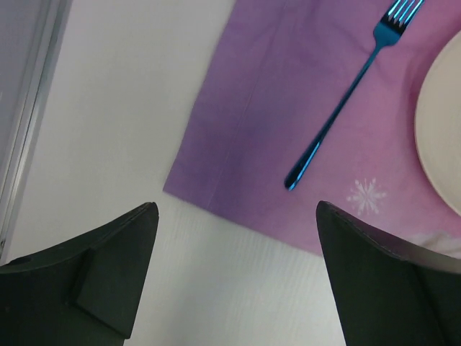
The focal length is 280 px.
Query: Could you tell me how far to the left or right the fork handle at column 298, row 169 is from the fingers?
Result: Right 2.3 inches.
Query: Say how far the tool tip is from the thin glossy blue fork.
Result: Around 9.4 inches.
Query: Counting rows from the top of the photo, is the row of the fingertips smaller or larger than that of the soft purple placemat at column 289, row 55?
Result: Larger.
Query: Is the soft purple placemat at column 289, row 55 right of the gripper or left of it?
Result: Right.
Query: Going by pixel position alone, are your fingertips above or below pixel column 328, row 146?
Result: Below.
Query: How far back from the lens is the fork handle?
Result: Around 10.4 inches.
